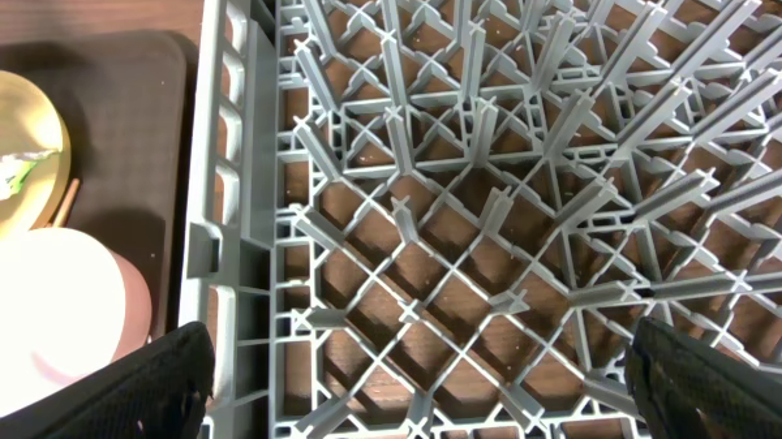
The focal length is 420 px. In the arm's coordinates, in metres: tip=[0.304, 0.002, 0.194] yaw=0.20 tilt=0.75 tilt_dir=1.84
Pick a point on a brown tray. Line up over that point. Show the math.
Brown tray: pixel (111, 80)
Where the gripper would land: (434, 348)
Offset right in the picture ~ -0.276 m
Offset up in the picture ~ 0.217 m
Picture right, in the arm's axes = (cos(yaw), sin(yaw)) = (cos(0.20), sin(0.20)) = (0.980, 0.199)
Picture up, in the arm's axes = (-sin(yaw), cos(yaw)) = (-0.199, 0.980)
Move = offset right * picture right + offset up * picture up = -0.276 * (0.980, 0.199) + 0.217 * (-0.199, 0.980) = (-0.314, 0.158) m
Target = tip + move = (0.304, 0.002) + (-0.314, 0.158) = (-0.010, 0.160) m
Length of the move = sqrt((-0.314)**2 + 0.158**2) = 0.352 m
Lined up before the move (within 0.02 m)? 0.352 >= 0.02, so no
